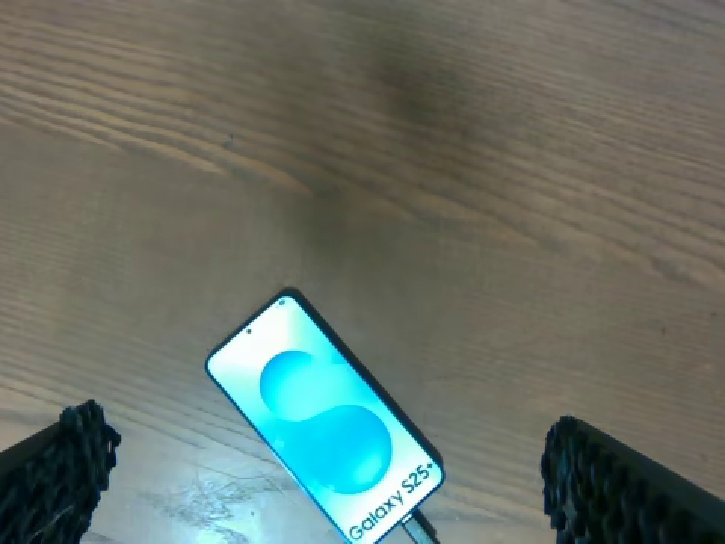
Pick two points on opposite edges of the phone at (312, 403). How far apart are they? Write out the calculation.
Actual size ≈ 15.8 cm
Edges: (244, 324), (409, 515)
Apparent size = √((409 - 244)² + (515 - 324)²) = 252 px
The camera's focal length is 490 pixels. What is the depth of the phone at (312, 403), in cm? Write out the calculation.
Distance = focal length · actual size / apparent size = 490 · 15.8 / 252 = 30.7 cm
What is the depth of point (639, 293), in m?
0.335
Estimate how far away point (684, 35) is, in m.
0.364
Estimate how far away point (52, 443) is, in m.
0.083
